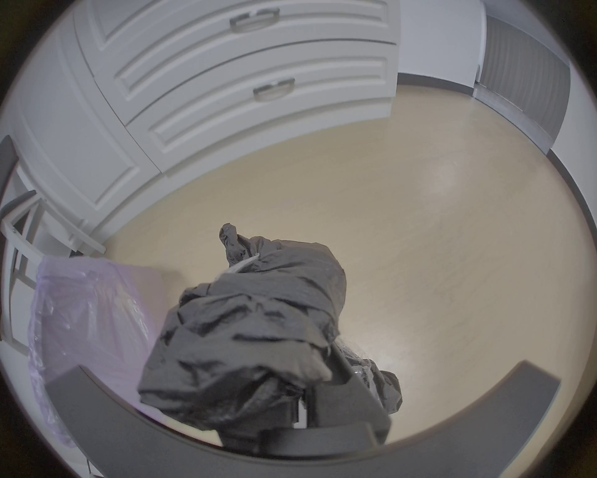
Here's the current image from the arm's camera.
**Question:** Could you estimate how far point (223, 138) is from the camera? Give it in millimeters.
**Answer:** 388

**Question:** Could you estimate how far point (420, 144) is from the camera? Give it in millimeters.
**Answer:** 359

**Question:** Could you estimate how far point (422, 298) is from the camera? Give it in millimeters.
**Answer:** 192

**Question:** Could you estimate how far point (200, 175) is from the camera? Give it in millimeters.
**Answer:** 457

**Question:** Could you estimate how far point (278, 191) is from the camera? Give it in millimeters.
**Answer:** 348

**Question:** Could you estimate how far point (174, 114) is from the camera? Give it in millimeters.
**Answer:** 275

